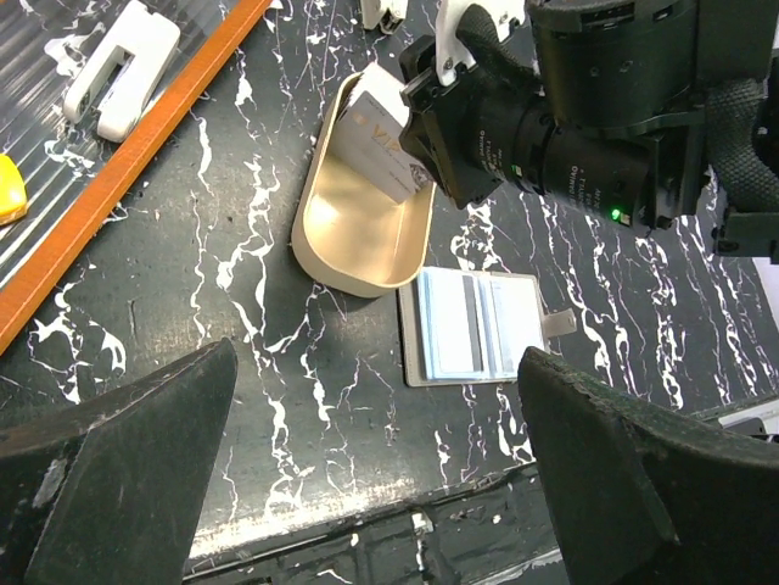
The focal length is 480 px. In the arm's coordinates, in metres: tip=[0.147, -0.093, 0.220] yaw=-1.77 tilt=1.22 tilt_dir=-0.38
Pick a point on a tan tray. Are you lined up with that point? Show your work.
Tan tray: at (358, 243)
Spot straight below the gripper: (244, 405)
Gap right in the picture ~ 0.081 m
Gap up in the picture ~ 0.136 m
Picture right, in the arm's axes = (cos(yaw), sin(yaw)) = (cos(-1.77), sin(-1.77)) = (-0.198, -0.980)
Picture up, in the arm's axes = (-sin(yaw), cos(yaw)) = (0.980, -0.198)
Move = gap right * picture right + gap up * picture up = 0.081 * (-0.198, -0.980) + 0.136 * (0.980, -0.198) = (0.117, -0.106) m
Target = tip + move = (0.147, -0.093) + (0.117, -0.106) = (0.264, -0.199) m
Length of the move = sqrt(0.117**2 + (-0.106)**2) = 0.158 m
Lined up (within 0.02 m)? 0.158 >= 0.02, so no
